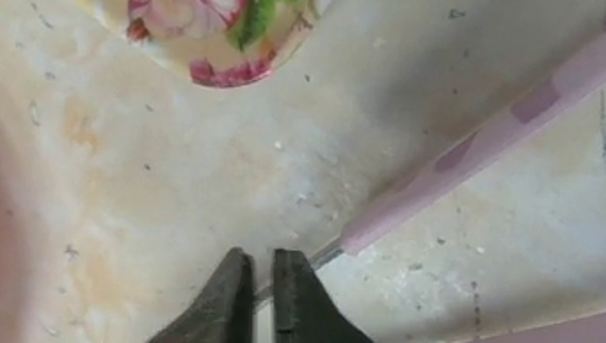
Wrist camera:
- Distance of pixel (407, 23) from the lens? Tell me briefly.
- 16.8 cm or so.
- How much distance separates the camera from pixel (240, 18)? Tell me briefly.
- 17.8 cm, roughly.
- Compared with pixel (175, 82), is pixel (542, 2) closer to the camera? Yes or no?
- yes
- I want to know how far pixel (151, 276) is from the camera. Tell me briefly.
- I'd say 21.8 cm.
